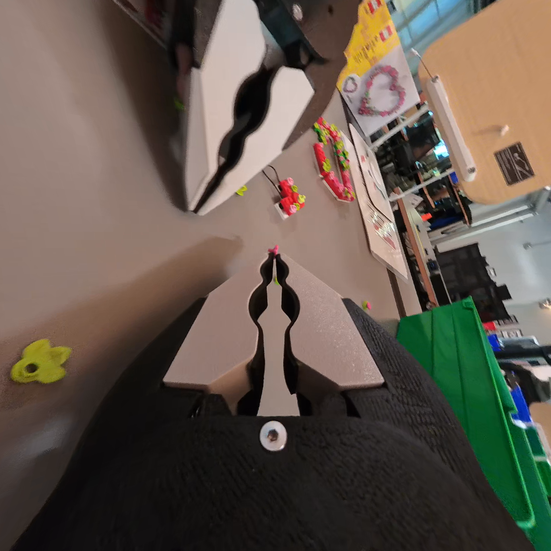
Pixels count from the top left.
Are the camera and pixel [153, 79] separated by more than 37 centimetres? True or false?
false
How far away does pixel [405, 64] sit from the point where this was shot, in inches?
20.4 inches
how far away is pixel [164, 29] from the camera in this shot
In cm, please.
17.6 centimetres
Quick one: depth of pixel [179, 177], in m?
0.149 metres
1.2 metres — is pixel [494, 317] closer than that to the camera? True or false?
false
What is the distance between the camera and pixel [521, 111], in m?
0.414 metres
